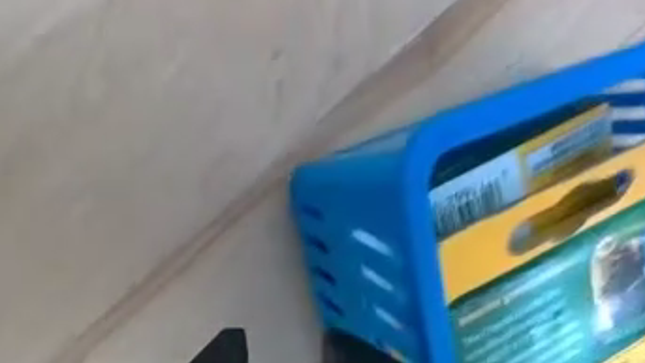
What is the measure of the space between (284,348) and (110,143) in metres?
0.064

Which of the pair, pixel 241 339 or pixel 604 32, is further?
pixel 604 32

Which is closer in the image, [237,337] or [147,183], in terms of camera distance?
[237,337]

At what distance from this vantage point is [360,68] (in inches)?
5.78

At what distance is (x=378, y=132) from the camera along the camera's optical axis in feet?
0.498

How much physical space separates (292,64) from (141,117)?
36mm

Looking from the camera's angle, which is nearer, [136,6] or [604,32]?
[136,6]

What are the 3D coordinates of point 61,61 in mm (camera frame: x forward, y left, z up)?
(110, 49, 23)

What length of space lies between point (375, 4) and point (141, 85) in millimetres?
59

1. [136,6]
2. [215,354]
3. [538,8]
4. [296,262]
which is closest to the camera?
[215,354]

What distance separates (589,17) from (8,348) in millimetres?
173

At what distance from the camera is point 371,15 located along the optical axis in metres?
0.147

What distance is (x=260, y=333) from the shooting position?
14.0cm

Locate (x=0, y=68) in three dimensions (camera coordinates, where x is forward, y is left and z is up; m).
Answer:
(0.105, 0.058, 0.021)

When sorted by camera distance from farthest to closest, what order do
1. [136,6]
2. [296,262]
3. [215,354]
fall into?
[296,262], [136,6], [215,354]

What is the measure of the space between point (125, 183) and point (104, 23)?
0.031 m

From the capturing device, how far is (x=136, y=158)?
12.0 cm

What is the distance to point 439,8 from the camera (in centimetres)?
15.7

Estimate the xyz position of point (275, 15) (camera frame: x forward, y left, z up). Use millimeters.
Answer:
(134, 11, 35)

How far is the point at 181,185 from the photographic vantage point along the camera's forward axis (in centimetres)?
12.6

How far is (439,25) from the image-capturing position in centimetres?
15.8

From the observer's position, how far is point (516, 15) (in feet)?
0.562

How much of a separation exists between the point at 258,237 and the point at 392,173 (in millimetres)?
49
